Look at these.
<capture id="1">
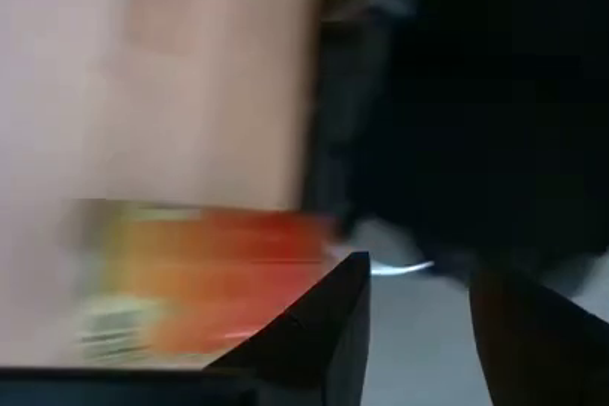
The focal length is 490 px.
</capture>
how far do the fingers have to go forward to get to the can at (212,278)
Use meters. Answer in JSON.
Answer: {"value_m": 0.065}
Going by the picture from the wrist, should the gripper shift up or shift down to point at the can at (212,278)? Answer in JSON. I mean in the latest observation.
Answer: {"value": "down"}
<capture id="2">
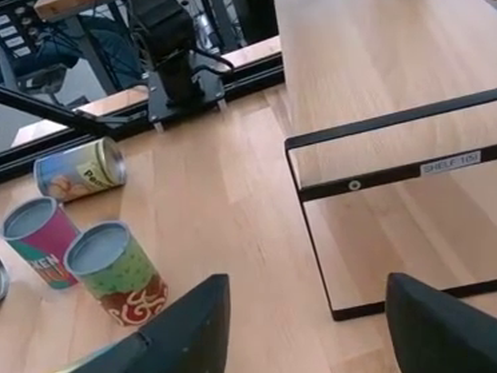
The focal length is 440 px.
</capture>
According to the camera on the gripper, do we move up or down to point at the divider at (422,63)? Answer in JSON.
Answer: {"value": "up"}
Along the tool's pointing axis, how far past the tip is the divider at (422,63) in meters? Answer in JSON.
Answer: {"value_m": 0.270}
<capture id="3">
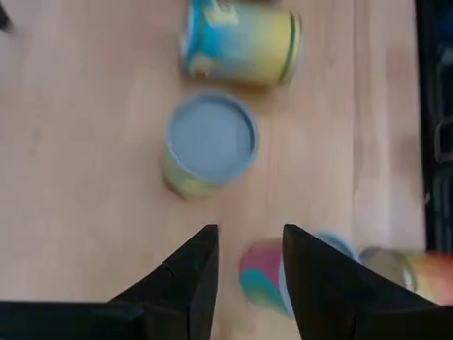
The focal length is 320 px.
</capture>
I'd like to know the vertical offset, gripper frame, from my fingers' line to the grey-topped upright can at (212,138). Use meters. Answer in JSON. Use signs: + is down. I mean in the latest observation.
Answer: {"down_m": -0.008}
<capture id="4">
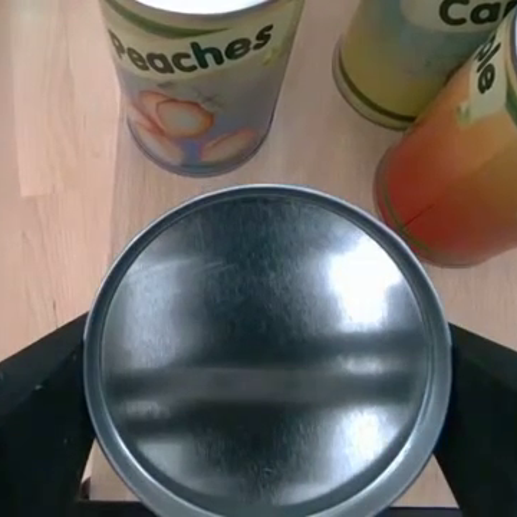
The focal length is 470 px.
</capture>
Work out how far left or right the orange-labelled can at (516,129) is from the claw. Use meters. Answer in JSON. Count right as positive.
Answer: {"right_m": 0.071}
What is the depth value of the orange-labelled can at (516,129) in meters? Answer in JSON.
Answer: {"value_m": 0.126}
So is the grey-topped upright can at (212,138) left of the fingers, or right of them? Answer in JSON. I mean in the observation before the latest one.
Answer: {"value": "left"}
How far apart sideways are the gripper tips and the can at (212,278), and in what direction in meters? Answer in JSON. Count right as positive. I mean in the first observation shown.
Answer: {"right_m": -0.072}
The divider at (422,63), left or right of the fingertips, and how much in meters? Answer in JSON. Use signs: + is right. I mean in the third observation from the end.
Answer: {"right_m": 0.107}
